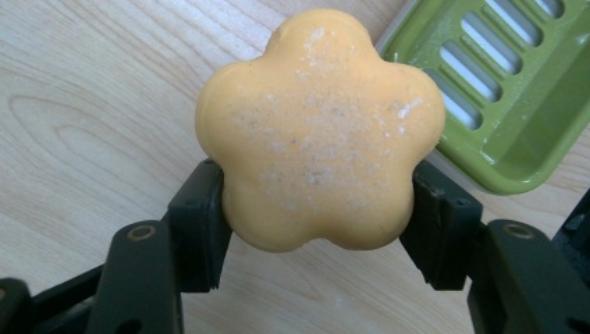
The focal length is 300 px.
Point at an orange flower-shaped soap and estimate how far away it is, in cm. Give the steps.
Position in the image: (320, 128)
Edge pixels: (221, 69), (410, 215)
Size in pixels = √((410 - 221)² + (215 - 69)²) = 239 px
Actual size ≈ 6.0 cm
Distance = focal length × actual size / size in pixels = 300 × 6.0 / 239 = 7.5 cm
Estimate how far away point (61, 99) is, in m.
0.135
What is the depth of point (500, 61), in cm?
15.4
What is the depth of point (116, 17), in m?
0.135
